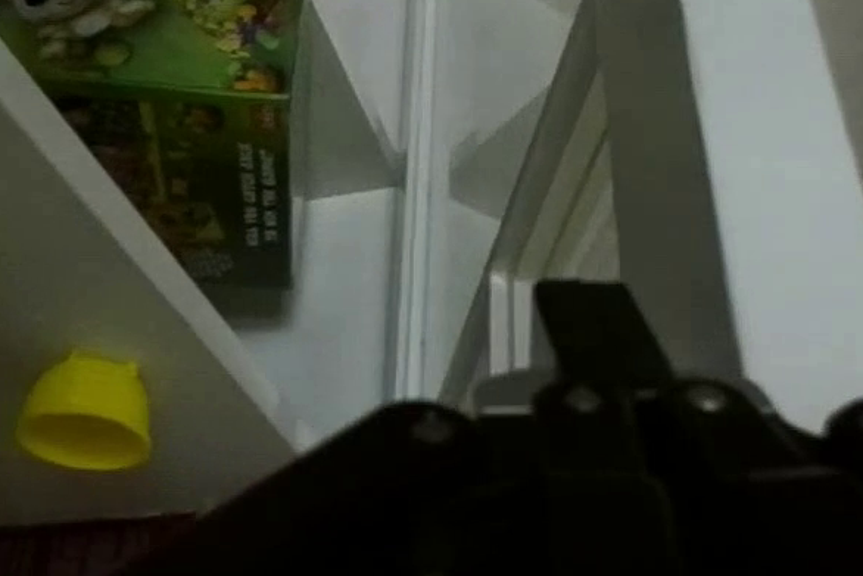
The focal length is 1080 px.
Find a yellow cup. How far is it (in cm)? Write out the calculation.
Pixel: (86, 414)
Endpoints: (21, 411), (149, 411)
Span in the image = 149 − 21 = 128 px
Actual span ≈ 5.2 cm
Distance = focal length × actual span / span in the image = 1080 × 5.2 / 128 = 43.9 cm
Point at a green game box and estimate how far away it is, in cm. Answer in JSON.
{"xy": [178, 13], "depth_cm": 59.4}
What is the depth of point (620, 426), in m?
0.122
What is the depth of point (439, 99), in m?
0.848
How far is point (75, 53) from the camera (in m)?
0.570
